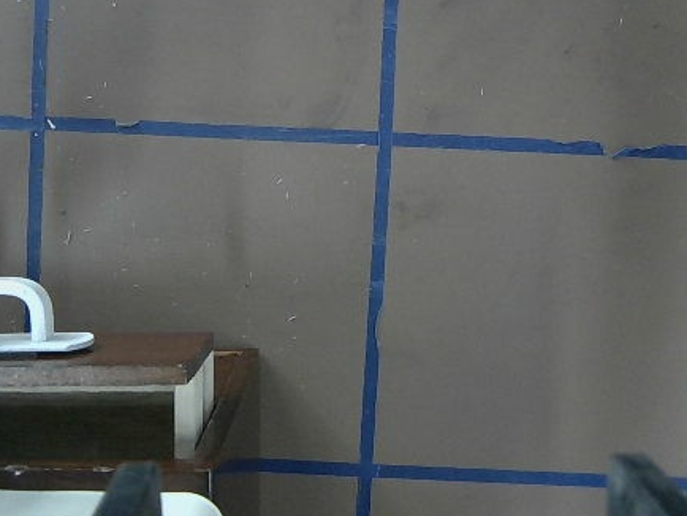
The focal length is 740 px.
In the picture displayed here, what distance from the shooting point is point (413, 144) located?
1.689 ft

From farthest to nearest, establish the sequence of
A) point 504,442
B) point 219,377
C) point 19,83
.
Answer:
point 504,442 > point 19,83 > point 219,377

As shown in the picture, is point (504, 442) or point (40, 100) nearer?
point (40, 100)

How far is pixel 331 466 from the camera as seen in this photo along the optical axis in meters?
0.542

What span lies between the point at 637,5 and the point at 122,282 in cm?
41.0

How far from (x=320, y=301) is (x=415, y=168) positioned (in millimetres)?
116

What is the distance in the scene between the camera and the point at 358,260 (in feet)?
1.719

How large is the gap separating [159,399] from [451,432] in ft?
0.823

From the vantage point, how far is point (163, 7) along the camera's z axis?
498 millimetres

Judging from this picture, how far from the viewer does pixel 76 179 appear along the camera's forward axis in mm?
511

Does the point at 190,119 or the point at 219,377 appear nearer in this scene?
the point at 219,377

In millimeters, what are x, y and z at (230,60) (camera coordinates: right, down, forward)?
(-79, -138, 504)

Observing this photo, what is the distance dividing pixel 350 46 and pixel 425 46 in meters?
0.052

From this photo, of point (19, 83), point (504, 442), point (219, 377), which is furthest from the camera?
point (504, 442)

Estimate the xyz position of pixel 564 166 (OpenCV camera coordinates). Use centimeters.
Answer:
(15.5, -6.4, 52.0)

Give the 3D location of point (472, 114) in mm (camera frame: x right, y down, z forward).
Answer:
(90, -101, 513)

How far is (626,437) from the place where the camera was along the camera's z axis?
0.545 m

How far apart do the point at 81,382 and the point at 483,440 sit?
29.9cm

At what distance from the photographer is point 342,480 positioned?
0.543 meters

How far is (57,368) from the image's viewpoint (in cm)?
36.9

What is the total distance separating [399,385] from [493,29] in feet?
0.854

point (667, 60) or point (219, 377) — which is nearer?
point (219, 377)

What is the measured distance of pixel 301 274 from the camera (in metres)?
0.524
